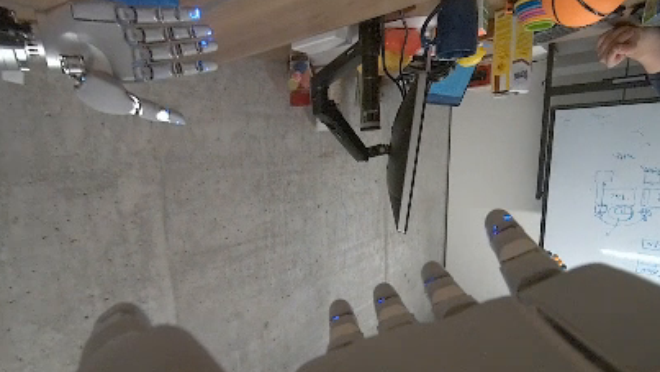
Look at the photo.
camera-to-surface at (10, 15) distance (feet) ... 1.3
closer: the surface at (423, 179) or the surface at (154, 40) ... surface at (154, 40)
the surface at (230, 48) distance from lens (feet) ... 3.0
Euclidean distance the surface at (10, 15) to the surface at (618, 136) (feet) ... 6.8
